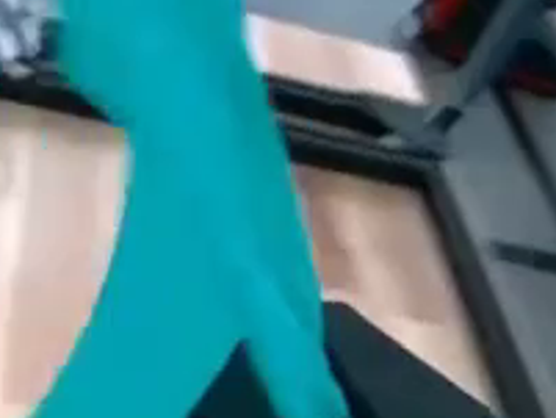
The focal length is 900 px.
Would the surface at [344, 65] be farther from the viewpoint than the surface at [421, 350]? True or false?
true

Looking at this photo, what's the depth of the surface at [540, 125]? (Unit: m)
2.693 m

depth from camera for the surface at [507, 87]
(Unit: m)
2.790 m

Can you tell me which is farther away, the surface at [109, 222] or the surface at [419, 242]?
the surface at [419, 242]

